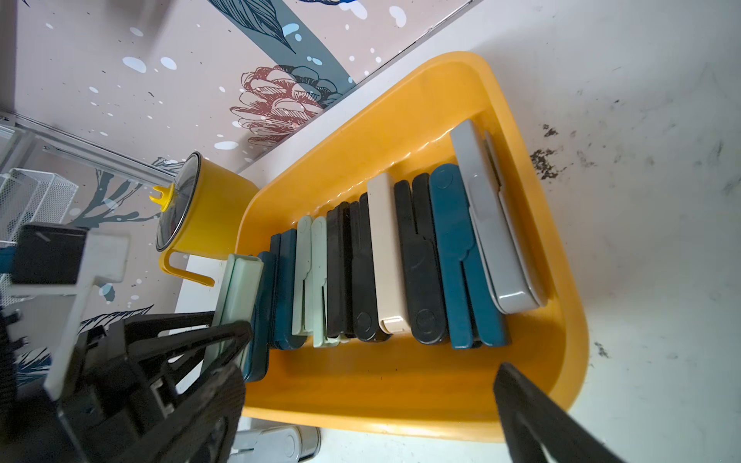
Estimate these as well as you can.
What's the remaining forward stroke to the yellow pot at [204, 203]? 323 millimetres
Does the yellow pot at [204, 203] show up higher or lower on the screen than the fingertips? higher
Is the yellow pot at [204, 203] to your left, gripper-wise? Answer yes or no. yes
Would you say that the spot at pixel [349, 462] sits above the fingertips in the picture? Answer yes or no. no
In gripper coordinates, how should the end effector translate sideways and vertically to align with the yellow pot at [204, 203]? left by 265 millimetres and down by 64 millimetres
